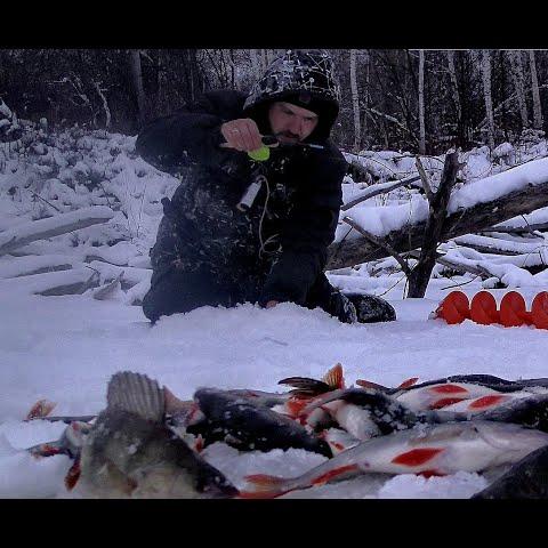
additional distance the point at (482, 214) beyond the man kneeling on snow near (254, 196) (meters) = 1.6
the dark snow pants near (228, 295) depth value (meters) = 4.3
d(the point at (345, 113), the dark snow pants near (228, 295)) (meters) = 0.8
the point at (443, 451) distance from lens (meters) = 3.1
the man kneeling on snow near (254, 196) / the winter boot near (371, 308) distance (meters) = 0.9
